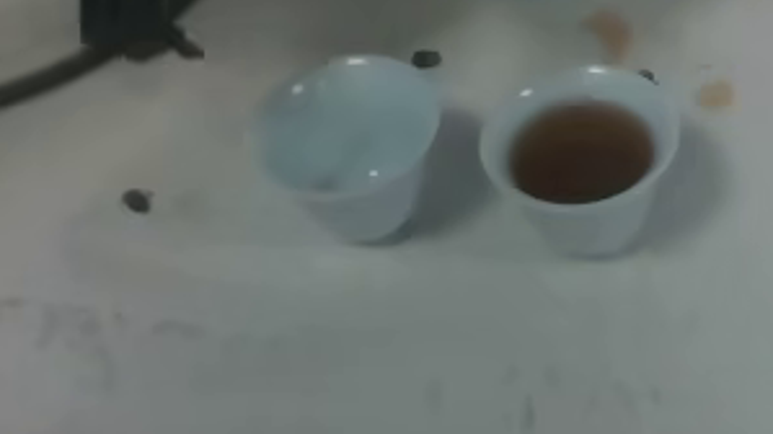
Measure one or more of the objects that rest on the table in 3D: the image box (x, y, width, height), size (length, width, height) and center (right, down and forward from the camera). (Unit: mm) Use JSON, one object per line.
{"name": "white cup", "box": [481, 67, 199, 191], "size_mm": [58, 47, 41], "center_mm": [61, -11, 465]}
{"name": "white cup", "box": [259, 57, 183, 186], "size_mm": [55, 49, 42], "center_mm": [-7, -14, 485]}

